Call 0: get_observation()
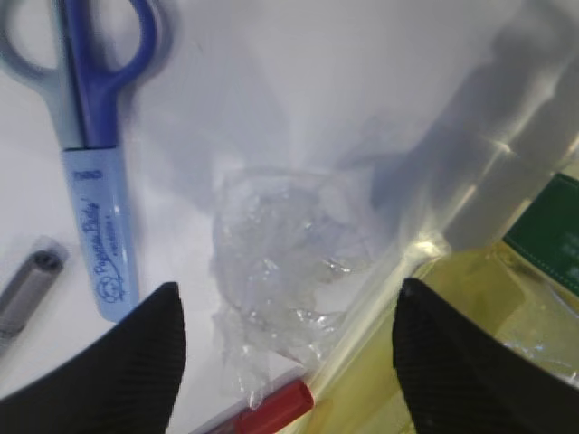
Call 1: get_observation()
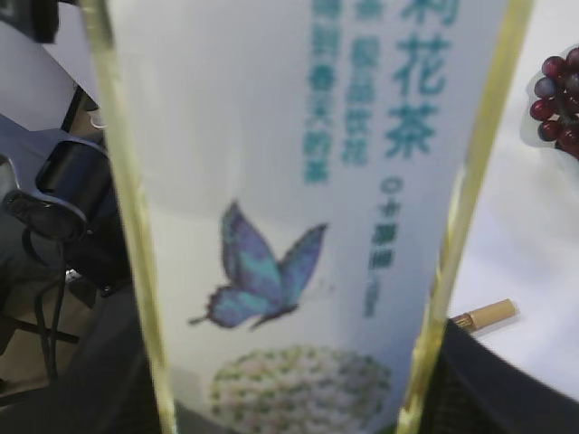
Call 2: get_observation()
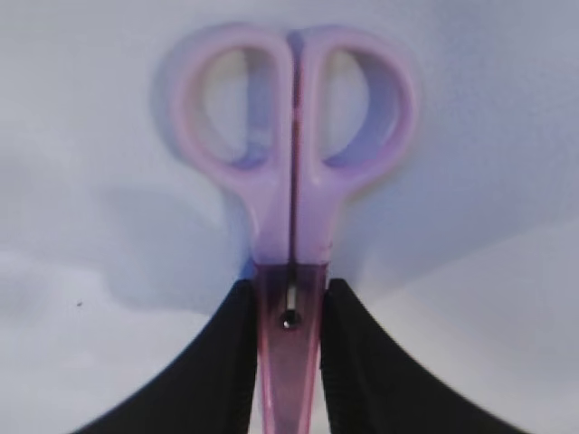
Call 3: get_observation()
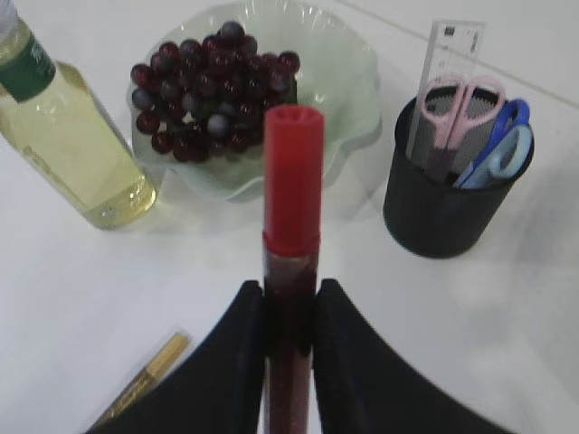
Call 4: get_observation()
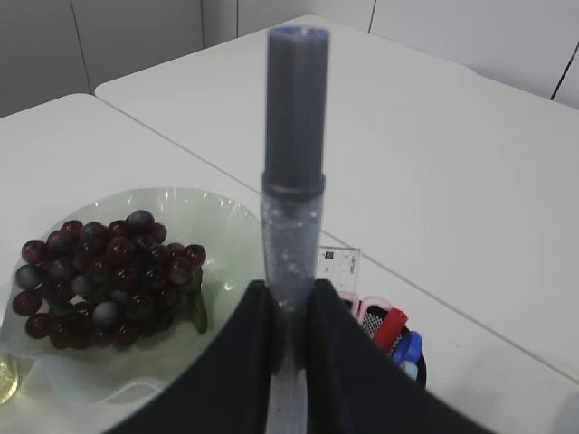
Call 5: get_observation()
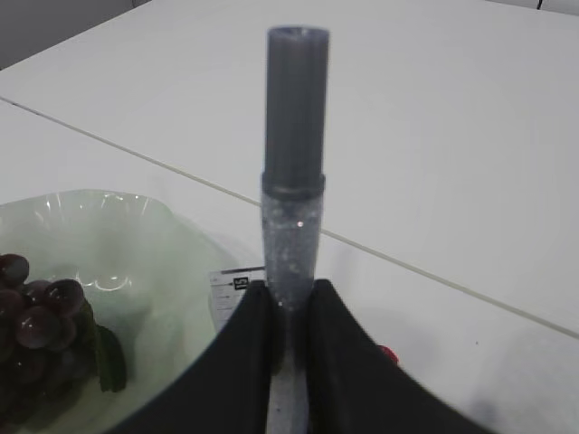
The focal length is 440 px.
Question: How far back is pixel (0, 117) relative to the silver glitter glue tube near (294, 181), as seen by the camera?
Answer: 0.422 m

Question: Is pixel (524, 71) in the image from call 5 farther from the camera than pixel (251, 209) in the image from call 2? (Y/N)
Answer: Y

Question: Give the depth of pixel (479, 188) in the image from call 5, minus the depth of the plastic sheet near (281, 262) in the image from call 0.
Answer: 0.226 m

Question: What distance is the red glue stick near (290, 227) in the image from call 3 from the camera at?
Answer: 0.098 m

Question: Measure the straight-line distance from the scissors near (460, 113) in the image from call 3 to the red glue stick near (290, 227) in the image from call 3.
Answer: 0.229 m

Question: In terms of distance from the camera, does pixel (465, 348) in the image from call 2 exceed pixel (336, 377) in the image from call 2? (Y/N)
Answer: Y

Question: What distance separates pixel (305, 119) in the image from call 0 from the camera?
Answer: 0.154 m

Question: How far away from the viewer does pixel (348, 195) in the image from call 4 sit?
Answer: 0.557 m

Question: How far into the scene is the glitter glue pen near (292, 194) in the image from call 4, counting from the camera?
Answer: 0.094 m

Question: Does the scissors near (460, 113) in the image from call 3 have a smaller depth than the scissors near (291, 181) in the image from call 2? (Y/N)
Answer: N

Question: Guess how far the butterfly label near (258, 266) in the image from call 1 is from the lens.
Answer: 0.058 m

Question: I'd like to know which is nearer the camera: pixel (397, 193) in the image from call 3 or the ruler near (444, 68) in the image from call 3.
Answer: The ruler near (444, 68) in the image from call 3

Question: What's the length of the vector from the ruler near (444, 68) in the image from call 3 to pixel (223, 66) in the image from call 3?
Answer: 0.152 m

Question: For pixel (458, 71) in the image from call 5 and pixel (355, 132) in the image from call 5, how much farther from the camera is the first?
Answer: 0.082 m

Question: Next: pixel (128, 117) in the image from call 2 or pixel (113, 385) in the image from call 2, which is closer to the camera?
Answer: Pixel (128, 117) in the image from call 2

